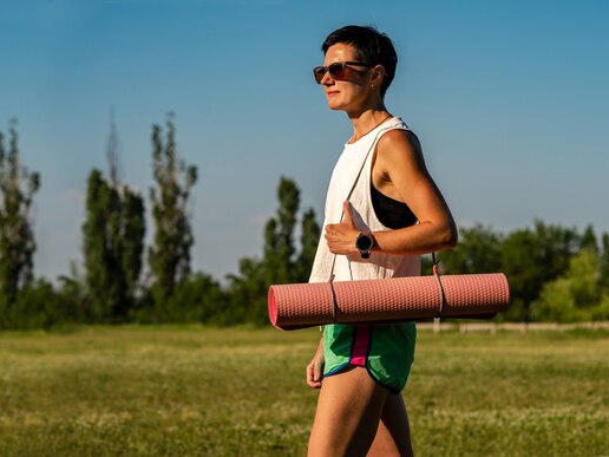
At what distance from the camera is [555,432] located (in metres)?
13.1

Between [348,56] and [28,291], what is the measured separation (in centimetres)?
7197

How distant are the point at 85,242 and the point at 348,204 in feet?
242

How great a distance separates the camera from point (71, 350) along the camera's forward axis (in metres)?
46.4

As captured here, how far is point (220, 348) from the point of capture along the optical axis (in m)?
46.4

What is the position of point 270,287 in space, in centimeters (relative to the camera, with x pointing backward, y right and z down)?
(-428, -12, 21)

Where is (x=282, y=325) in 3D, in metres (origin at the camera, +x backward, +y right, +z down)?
(-4.35, -0.08, 0.36)

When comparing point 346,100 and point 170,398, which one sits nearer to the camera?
point 346,100

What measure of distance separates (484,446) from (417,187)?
26.2 ft

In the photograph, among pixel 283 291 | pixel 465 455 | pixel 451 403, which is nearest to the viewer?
pixel 283 291

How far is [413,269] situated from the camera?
4696 millimetres

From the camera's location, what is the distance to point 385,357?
460 centimetres

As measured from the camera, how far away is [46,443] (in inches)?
495

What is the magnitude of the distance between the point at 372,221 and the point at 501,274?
0.54 meters

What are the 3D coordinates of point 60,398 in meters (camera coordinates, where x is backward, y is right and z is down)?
(-20.10, -4.15, 2.90)

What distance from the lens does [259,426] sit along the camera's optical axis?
1400cm

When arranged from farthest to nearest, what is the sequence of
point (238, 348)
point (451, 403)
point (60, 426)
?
point (238, 348) → point (451, 403) → point (60, 426)

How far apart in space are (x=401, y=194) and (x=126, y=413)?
1254 centimetres

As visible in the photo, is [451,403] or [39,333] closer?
[451,403]

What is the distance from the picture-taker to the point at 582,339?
59173 millimetres

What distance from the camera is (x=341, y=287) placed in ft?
14.3

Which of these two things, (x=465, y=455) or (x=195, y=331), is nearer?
(x=465, y=455)

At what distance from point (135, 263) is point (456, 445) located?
66132 millimetres
